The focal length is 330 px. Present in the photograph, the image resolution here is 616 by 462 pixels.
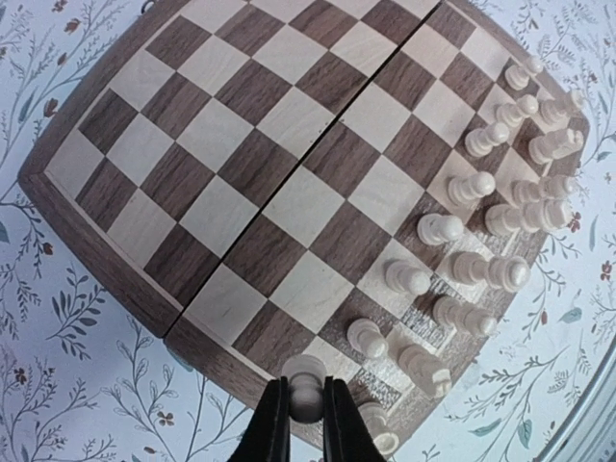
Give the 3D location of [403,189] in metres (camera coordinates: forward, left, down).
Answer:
(0.161, -0.050, -0.019)

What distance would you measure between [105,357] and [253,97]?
0.181m

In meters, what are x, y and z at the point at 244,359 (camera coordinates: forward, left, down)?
(0.152, 0.030, 0.066)

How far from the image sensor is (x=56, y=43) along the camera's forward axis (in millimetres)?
180

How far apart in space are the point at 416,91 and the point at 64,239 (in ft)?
0.700

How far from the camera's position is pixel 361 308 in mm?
157

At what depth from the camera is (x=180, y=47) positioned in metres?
0.160

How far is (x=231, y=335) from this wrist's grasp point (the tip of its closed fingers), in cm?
6.9

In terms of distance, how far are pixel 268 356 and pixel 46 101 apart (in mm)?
234

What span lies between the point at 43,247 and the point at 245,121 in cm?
16.1

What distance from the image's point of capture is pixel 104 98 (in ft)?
0.510

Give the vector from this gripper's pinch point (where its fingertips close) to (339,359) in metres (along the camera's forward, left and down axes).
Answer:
(0.061, -0.016, 0.014)

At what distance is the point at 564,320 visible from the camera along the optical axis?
0.622 ft

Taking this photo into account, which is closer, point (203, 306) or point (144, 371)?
point (203, 306)

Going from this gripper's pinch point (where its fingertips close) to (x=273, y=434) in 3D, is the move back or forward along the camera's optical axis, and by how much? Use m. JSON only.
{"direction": "back", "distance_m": 0.031}

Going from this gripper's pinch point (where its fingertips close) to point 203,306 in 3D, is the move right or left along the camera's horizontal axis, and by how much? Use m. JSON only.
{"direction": "left", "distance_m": 0.050}

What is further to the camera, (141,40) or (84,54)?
(84,54)

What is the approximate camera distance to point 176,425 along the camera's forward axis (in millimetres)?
171

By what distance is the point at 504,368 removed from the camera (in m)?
0.185

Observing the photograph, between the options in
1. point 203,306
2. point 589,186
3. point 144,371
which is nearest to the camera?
point 203,306

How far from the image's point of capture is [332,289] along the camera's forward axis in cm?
15.6

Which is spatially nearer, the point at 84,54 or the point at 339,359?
the point at 339,359

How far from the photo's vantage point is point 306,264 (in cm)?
15.6

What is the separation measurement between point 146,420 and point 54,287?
0.106 metres

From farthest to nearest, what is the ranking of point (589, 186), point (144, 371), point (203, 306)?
point (589, 186) → point (144, 371) → point (203, 306)

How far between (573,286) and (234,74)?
27.6 cm

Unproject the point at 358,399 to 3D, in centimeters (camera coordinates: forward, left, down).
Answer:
(15.4, -2.7, 9.1)
